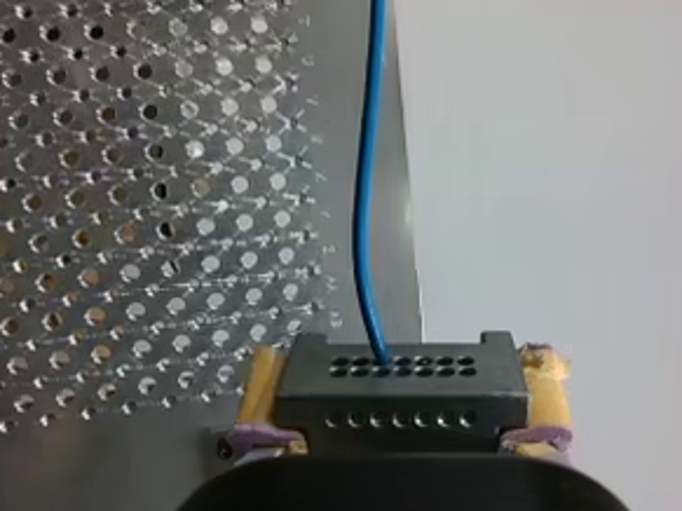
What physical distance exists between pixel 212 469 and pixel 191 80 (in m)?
0.21

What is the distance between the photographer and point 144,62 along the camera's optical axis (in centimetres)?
36.9

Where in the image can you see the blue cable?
(366, 181)

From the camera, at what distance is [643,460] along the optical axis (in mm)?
448

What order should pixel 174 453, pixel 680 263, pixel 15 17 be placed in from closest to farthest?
pixel 15 17 → pixel 174 453 → pixel 680 263

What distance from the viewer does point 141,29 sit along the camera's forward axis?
0.37 meters

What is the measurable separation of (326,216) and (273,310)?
0.195 feet

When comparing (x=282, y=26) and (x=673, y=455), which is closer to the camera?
(x=282, y=26)

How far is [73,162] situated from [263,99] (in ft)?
0.33

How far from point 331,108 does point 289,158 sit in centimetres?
3.5

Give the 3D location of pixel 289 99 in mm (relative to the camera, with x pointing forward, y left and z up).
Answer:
(381, 27, 83)

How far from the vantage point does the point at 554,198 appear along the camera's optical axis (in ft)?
1.36

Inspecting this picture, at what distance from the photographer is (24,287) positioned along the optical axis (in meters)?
0.37

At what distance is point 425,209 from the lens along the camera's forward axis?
1.321 ft

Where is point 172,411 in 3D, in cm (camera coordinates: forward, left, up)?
(38.8, 9.0, -8.4)

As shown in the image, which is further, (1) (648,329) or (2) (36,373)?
(1) (648,329)

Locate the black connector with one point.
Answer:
(401, 392)

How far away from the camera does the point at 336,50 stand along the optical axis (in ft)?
1.26

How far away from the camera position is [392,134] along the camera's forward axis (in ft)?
1.28
